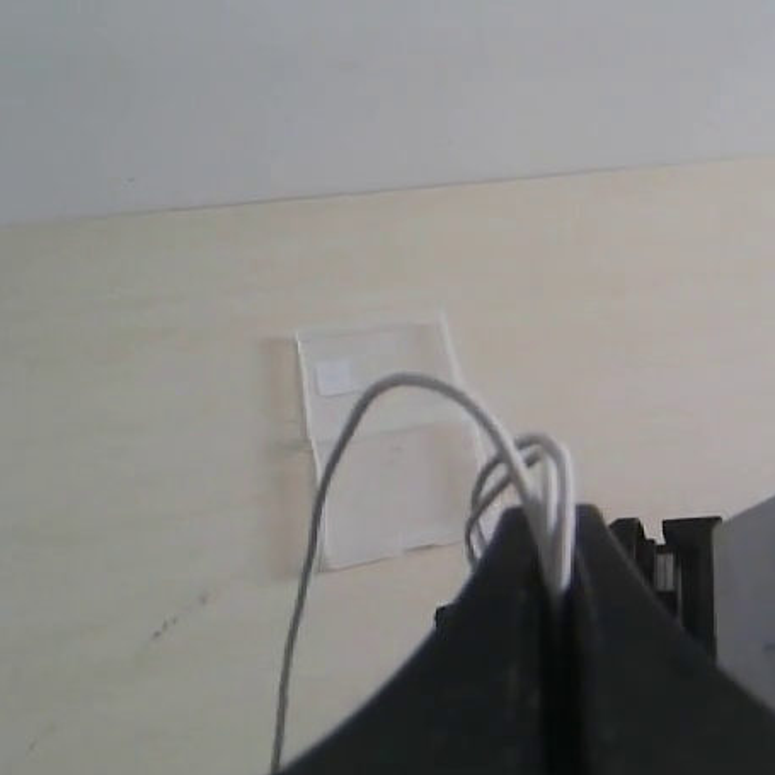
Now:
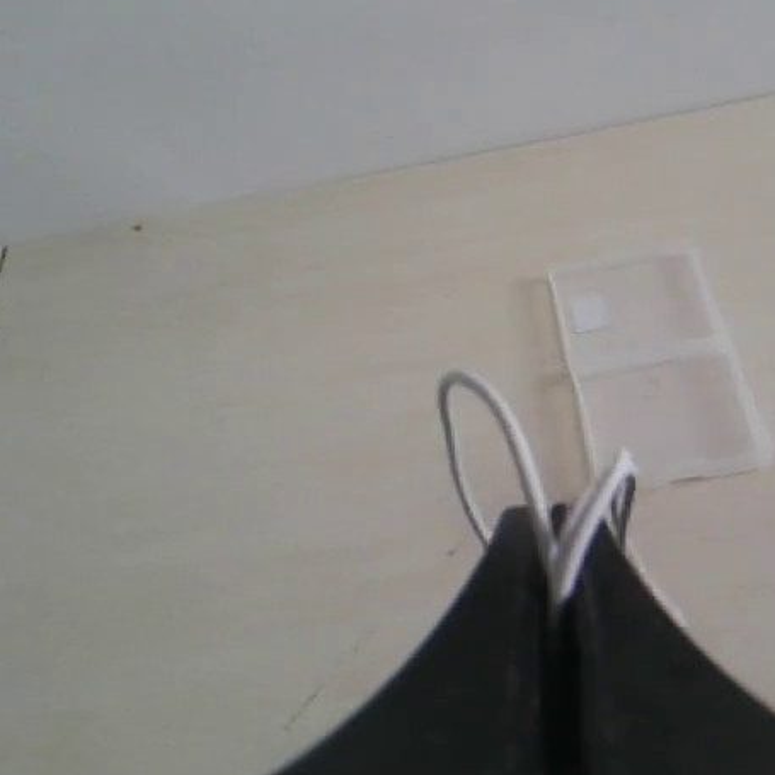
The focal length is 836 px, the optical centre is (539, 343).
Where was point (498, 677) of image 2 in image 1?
on the gripper
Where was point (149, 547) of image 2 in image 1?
out of view
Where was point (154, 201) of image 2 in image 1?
out of view
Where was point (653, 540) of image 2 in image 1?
[380, 613]
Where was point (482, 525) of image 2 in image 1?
[200, 603]
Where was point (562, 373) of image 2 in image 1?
[302, 439]
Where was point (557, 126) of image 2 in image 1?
[315, 187]
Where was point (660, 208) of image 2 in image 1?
[414, 276]
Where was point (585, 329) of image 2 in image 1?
[329, 393]
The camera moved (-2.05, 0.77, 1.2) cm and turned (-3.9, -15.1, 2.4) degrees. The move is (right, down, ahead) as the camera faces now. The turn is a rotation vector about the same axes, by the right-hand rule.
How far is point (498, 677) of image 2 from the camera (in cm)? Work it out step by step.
Same point in image 1: it moves with the camera, so can't triangulate
Depth by eye ≈ 7.5 cm
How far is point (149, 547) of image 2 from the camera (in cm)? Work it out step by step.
Same point in image 1: out of view, so can't triangulate
Depth by eye ≈ 54.4 cm
